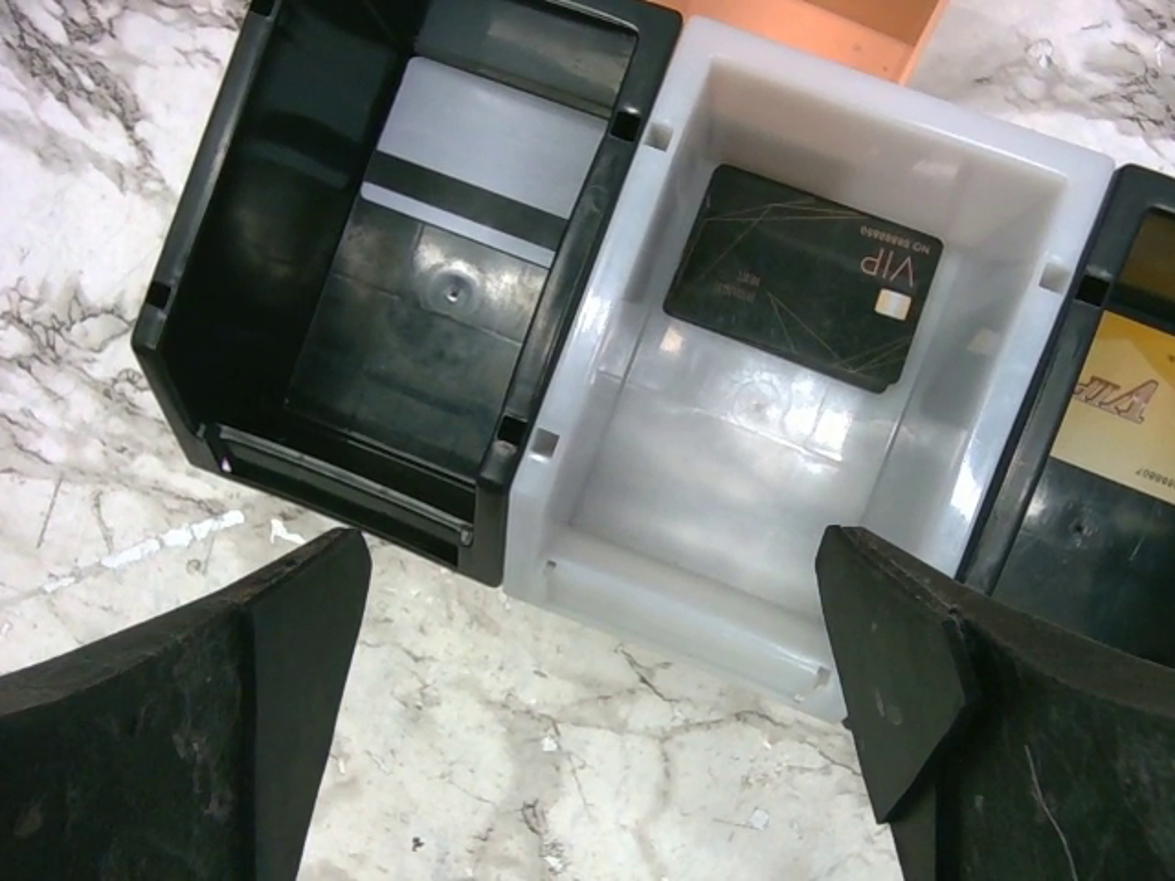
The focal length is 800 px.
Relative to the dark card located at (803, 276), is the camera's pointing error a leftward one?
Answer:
yes
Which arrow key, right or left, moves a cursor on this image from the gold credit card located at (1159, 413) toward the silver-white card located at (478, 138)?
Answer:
left
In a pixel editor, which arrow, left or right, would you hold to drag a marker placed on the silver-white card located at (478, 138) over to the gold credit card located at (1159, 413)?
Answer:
right
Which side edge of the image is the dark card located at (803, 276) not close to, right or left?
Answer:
left
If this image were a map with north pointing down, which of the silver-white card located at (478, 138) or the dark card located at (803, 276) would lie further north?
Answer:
the dark card
